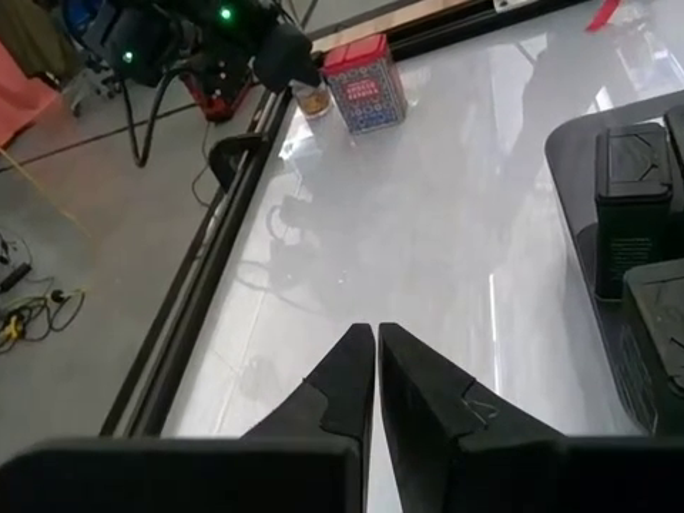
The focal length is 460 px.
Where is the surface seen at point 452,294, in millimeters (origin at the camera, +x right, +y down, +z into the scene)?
(77, 27, 327)

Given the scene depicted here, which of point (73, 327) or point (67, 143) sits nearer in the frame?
point (73, 327)

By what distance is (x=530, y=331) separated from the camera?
28.7 cm

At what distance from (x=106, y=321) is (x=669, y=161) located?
6.907 feet

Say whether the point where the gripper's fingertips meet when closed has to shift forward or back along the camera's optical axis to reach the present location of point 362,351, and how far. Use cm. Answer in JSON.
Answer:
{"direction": "back", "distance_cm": 2.2}

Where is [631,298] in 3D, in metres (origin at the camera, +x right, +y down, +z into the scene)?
(0.116, 0.017, 0.186)

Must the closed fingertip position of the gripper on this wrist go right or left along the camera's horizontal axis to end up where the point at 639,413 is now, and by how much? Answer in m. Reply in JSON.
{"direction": "right", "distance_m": 0.116}

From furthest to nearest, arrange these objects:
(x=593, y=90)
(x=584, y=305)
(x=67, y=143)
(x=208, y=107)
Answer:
1. (x=67, y=143)
2. (x=208, y=107)
3. (x=593, y=90)
4. (x=584, y=305)

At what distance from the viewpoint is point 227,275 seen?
44.0 cm

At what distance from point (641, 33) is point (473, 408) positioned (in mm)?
510

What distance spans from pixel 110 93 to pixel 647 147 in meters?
4.81

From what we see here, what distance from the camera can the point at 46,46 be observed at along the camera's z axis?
3620mm

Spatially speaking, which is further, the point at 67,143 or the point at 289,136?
the point at 67,143

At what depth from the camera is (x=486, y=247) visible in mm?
343

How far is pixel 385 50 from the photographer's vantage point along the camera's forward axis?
0.45 metres

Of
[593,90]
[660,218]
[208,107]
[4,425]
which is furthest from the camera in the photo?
[208,107]

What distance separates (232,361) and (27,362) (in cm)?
210.0

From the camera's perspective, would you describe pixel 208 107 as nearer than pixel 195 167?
No

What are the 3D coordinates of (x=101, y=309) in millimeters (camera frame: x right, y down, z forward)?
(-1067, 238, 2018)

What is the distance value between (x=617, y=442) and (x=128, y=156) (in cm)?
344.7

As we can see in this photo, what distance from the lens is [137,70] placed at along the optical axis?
436 millimetres

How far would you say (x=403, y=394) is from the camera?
79 mm

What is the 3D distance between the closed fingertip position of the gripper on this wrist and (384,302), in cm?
23.7

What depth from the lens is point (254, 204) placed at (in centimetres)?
50.4

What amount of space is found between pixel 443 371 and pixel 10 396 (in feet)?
7.66

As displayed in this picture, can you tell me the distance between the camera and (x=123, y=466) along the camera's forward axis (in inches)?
1.38

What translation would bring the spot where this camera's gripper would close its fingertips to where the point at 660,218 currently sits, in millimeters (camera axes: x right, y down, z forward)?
(142, -38, 109)
